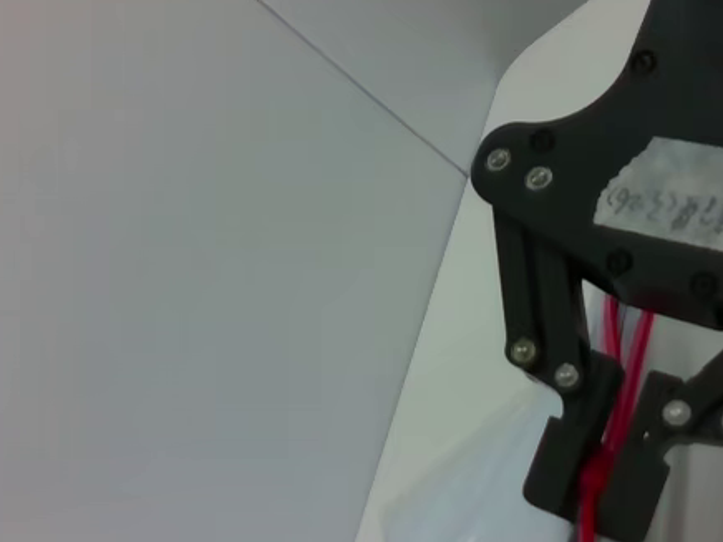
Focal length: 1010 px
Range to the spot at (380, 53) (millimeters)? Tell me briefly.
The estimated depth of the spot at (380, 53) from the camera is 687 millimeters.

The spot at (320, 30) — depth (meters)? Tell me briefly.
The distance from the camera to the spot at (320, 30) is 0.666 meters.

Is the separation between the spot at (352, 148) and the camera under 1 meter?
Yes

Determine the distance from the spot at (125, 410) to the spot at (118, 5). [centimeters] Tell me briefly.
The distance from the spot at (125, 410) to the spot at (118, 5) is 23.9 centimeters.

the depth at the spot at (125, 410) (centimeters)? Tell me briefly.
The spot at (125, 410) sits 51.4 centimeters from the camera.

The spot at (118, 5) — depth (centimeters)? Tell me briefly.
From the lens, the spot at (118, 5) is about 58.9 centimeters away.

